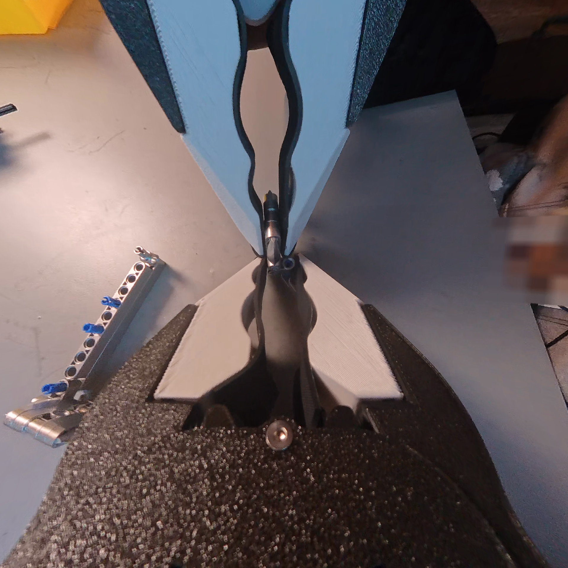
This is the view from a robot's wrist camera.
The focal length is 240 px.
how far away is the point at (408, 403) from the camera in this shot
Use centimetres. About 6.3 centimetres from the camera.
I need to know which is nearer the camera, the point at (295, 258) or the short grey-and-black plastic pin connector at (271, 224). The short grey-and-black plastic pin connector at (271, 224) is closest.
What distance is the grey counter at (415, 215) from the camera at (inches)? Looks like 6.6 inches.
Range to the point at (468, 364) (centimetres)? Estimated at 14.0 centimetres.
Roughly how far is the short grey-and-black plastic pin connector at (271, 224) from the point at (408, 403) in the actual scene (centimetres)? Close to 9.1 centimetres.
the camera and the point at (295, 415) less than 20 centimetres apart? yes
